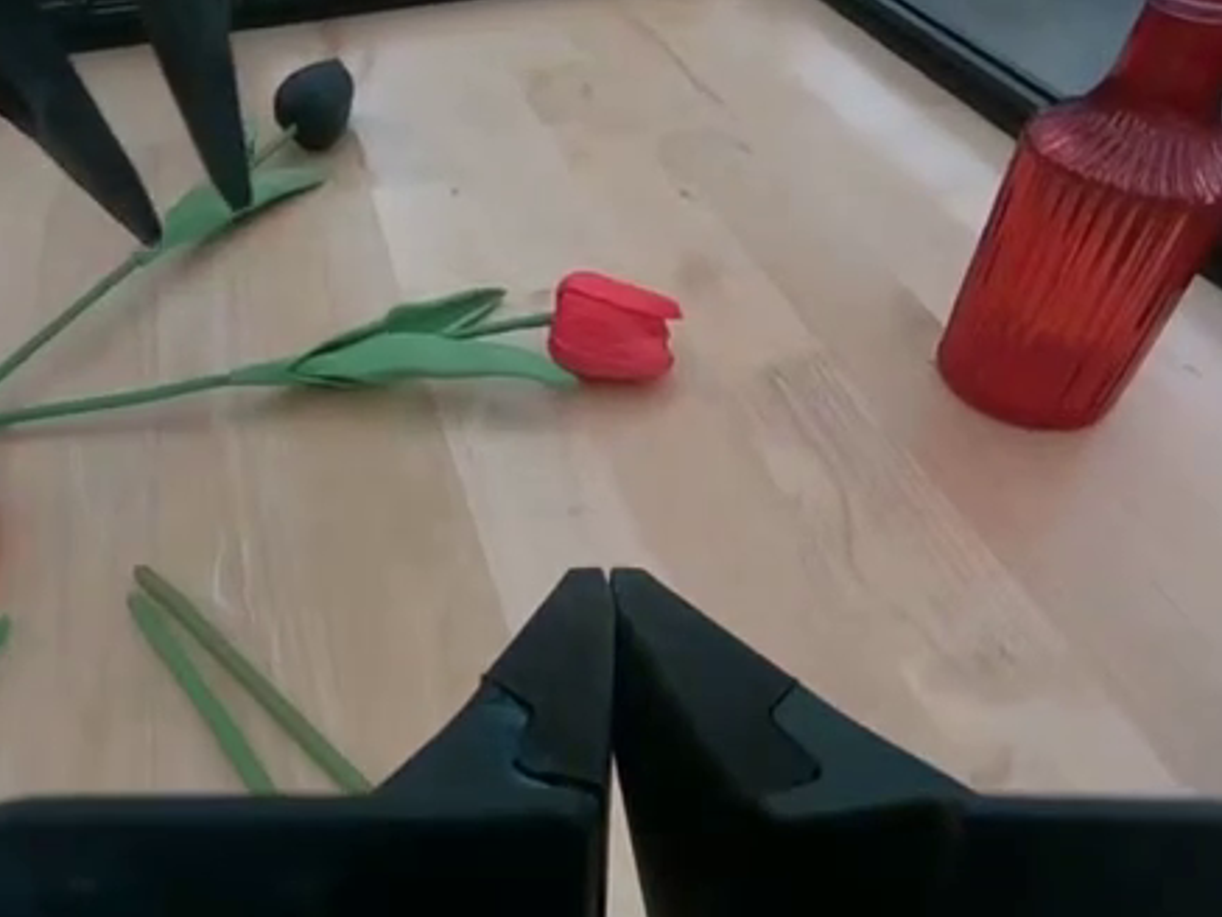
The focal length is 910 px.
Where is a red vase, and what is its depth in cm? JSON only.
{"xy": [1133, 166], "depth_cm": 23.5}
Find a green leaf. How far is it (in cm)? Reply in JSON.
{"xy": [384, 359], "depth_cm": 30.5}
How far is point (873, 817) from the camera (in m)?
0.044
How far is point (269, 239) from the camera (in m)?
0.384
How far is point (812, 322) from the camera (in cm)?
33.6
